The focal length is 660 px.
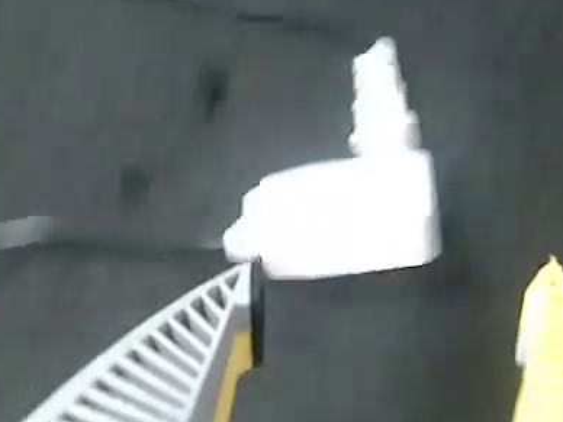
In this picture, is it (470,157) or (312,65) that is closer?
(470,157)

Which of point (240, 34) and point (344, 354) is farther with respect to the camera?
point (240, 34)

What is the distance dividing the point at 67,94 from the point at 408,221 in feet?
0.447

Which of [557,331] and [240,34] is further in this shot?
[240,34]

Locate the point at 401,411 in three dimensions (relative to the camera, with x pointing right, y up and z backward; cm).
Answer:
(3.1, -5.1, -17.4)

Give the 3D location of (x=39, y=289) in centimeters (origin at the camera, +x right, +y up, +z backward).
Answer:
(-7.7, -2.5, -21.4)

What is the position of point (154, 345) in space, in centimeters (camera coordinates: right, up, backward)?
(-1.9, -2.1, -10.3)

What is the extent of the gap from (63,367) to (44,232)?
45mm

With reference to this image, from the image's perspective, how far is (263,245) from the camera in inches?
6.73

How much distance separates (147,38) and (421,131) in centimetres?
10.5

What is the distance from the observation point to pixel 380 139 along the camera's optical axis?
18.1 cm

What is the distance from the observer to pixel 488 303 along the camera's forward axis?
6.94 inches

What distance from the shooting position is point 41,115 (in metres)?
0.236

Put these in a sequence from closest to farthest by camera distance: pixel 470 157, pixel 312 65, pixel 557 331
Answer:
1. pixel 557 331
2. pixel 470 157
3. pixel 312 65

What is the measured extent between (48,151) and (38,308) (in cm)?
5.4

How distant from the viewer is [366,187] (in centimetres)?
17.0

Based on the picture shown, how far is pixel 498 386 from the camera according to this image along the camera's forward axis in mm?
170

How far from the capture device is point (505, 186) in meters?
0.185

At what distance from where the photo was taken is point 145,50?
23.4cm

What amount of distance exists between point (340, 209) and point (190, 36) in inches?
3.85

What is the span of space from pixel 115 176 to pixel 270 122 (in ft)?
0.181

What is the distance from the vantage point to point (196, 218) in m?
0.207

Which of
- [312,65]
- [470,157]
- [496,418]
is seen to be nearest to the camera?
[496,418]
